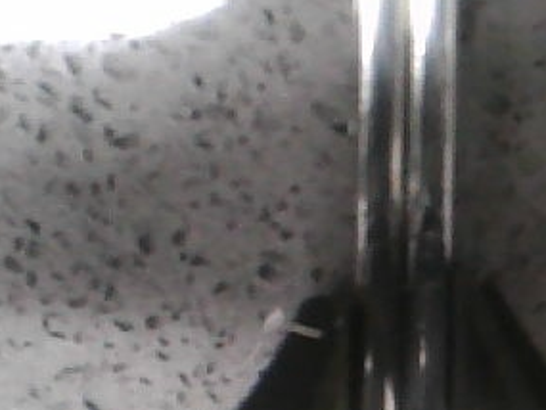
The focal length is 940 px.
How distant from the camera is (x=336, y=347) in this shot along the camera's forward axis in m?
0.11

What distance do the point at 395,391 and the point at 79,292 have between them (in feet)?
0.14

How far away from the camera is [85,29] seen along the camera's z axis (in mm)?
110

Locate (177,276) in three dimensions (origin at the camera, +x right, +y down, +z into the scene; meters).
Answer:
(-0.012, 0.009, 0.124)

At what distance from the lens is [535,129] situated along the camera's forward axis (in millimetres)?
111

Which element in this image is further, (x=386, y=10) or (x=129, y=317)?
(x=129, y=317)

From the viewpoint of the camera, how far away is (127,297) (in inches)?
4.94

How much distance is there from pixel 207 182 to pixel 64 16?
2.6cm

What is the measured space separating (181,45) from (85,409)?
0.05m

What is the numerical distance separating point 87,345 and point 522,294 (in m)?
0.06

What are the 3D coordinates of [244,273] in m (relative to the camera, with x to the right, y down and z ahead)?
(-0.004, 0.009, 0.123)

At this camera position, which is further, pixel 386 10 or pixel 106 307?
pixel 106 307

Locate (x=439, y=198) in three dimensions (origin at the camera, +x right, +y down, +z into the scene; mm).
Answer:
(20, -1, 115)

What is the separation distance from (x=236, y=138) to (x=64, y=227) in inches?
0.96

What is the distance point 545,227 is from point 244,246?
3.8cm

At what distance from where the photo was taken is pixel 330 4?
107 mm

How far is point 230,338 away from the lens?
0.13 meters

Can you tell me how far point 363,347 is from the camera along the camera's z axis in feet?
0.41

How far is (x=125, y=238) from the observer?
4.79 inches

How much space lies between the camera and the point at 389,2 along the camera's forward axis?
0.345 ft
